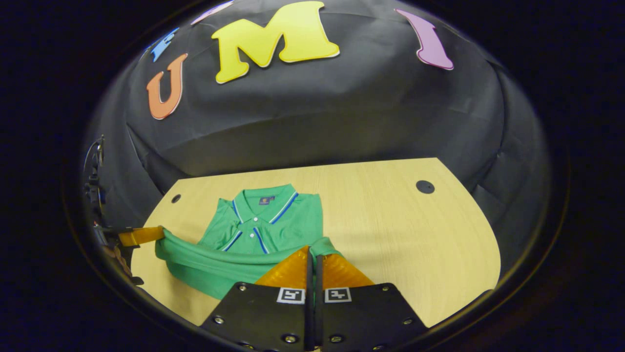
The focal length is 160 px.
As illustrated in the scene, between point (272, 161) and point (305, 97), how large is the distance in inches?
9.91

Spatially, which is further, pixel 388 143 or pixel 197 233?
pixel 388 143

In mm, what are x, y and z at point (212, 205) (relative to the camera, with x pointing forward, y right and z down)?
(397, -304, 89)

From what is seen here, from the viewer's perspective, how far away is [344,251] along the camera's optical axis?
250mm

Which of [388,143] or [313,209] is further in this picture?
[388,143]

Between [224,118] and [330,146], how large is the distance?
1.110 feet

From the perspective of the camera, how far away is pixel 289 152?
46.5cm

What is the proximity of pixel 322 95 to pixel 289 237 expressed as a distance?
1.230 ft

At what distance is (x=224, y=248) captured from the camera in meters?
0.265

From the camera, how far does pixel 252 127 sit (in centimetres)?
40.2

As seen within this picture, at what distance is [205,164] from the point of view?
0.502 meters

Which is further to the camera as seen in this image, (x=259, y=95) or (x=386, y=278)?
(x=259, y=95)

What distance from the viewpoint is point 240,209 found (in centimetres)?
36.0

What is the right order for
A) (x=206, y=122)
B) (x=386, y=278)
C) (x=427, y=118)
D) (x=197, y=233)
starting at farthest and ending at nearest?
(x=206, y=122) → (x=427, y=118) → (x=197, y=233) → (x=386, y=278)

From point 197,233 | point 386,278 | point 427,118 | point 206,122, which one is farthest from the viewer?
point 206,122

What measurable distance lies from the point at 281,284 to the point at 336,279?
3.6 centimetres

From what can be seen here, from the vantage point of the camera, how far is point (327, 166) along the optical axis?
48.0 centimetres

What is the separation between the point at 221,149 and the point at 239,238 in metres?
0.344

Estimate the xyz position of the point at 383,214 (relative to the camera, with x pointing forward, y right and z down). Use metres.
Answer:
(0.302, 0.150, 0.085)

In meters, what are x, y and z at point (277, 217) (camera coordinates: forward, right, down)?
(0.336, -0.080, 0.097)

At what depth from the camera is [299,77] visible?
1.002 ft

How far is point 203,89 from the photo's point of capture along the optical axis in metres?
0.326

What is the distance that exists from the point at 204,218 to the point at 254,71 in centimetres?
47.8
